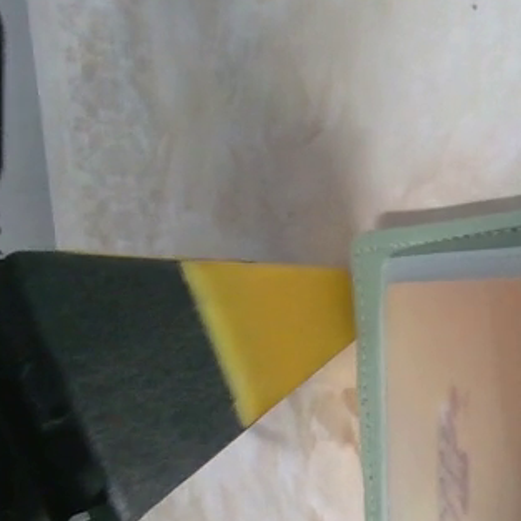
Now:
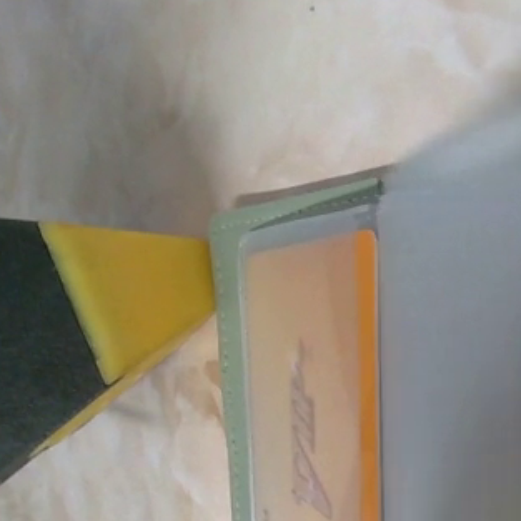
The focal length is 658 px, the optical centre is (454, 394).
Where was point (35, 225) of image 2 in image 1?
[177, 265]
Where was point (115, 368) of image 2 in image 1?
[252, 411]
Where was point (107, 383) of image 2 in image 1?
[243, 426]
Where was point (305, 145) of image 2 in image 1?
[461, 164]
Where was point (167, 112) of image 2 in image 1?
[310, 124]
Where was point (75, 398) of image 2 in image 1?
[213, 441]
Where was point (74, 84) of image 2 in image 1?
[219, 95]
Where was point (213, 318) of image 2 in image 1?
[352, 346]
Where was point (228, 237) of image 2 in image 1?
[372, 261]
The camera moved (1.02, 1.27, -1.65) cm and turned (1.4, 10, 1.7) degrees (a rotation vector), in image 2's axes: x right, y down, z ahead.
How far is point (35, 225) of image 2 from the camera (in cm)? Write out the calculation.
In image 1: (177, 265)
Lens distortion: too large to triangulate
Depth ≈ 13.0 cm
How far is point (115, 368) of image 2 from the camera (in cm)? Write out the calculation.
In image 1: (252, 411)
Lens distortion: small
Corrected for the turn = (252, 411) rotated by (-1.4, -10, -1.7) degrees = (118, 437)
Parallax in y = 437 − 368 = 69 px
Pixels from centre = 437 − 394 = 43 px
Depth = (focal length × move down − pixels from centre × move ahead) ÷ parallax = (658 × 1.27 − 43 × (-1.65)) ÷ 69 = (835.66 − (-70.95)) ÷ 69 = 906.61 ÷ 69 = 13.1 cm
